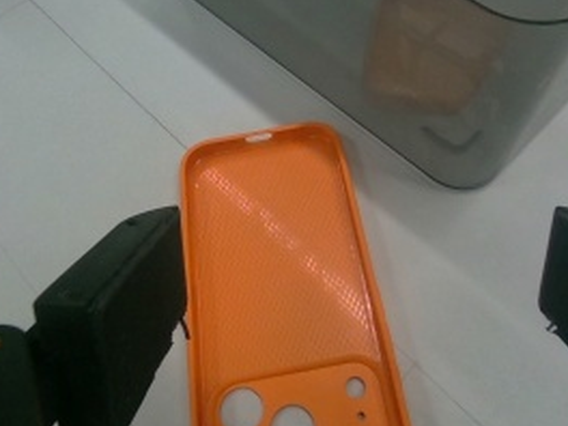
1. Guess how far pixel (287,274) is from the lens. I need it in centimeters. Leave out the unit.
19.9
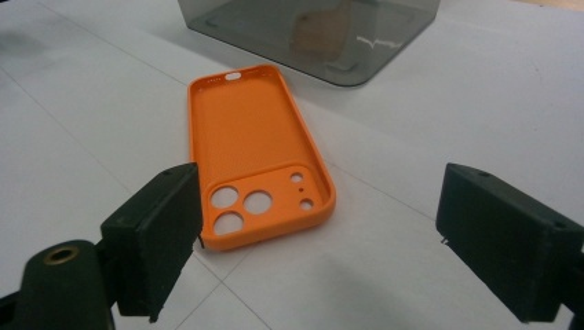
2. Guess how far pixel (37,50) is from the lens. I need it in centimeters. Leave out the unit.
32.4
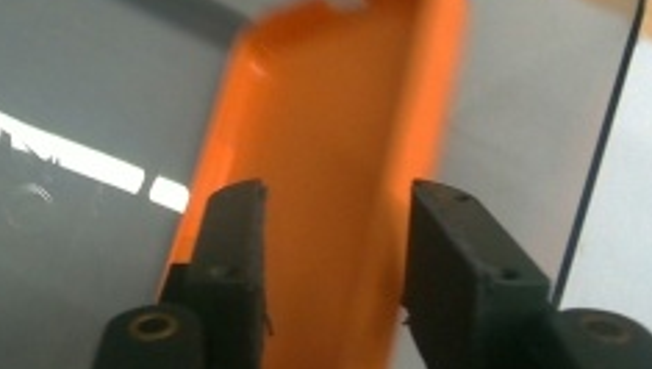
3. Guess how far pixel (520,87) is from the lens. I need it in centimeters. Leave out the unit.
21.8
